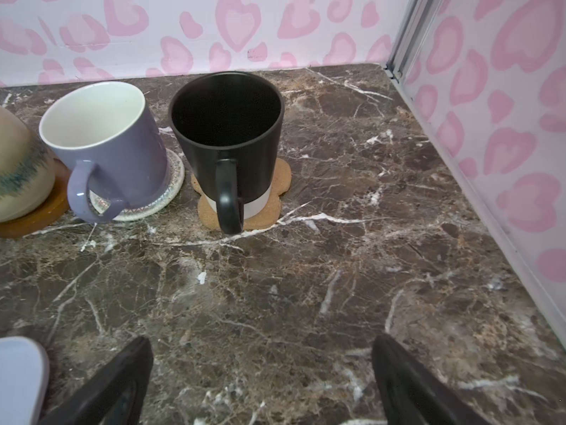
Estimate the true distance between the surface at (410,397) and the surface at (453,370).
6.5 in

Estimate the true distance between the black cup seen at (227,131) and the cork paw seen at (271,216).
3.6 in

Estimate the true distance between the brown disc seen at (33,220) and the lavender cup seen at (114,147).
5.6 in

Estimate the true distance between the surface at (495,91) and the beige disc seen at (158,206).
17.1 in

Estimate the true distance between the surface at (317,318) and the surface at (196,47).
17.5 in

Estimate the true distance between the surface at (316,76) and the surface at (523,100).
10.2 in

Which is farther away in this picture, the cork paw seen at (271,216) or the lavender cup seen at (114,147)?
the cork paw

